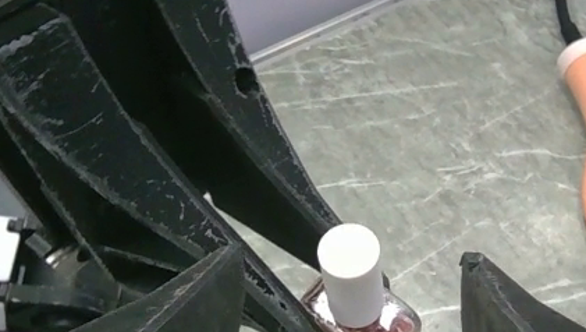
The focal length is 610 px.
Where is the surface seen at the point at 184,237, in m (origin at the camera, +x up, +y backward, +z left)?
(-0.019, -0.166, 0.028)

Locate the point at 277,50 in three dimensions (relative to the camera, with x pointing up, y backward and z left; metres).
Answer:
(0.128, -0.690, 0.015)

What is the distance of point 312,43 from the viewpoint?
67.3cm

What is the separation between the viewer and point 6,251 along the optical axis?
1.335 ft

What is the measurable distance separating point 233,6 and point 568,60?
358 millimetres

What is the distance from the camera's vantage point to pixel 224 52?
173mm

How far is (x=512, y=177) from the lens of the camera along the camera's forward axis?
1.684 feet

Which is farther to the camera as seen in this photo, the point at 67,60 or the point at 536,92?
the point at 536,92

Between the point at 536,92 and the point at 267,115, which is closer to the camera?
the point at 267,115

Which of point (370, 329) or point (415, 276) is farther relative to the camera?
point (415, 276)

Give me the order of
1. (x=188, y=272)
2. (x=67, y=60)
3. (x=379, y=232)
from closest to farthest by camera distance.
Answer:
1. (x=188, y=272)
2. (x=67, y=60)
3. (x=379, y=232)

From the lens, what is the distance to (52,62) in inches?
5.70

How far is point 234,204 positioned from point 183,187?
0.151ft

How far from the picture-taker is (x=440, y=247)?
0.50 meters

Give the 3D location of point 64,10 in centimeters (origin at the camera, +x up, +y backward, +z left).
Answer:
(3.7, -15.6, 5.5)

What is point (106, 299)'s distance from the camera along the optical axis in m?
0.42

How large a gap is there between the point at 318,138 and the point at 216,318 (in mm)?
479

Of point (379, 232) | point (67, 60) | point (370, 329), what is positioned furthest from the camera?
point (379, 232)

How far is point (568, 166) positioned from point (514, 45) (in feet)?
0.50

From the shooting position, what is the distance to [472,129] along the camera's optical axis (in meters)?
0.55

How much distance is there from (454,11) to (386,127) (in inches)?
6.54

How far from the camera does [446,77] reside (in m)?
0.59

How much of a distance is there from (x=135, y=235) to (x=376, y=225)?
1.189 feet
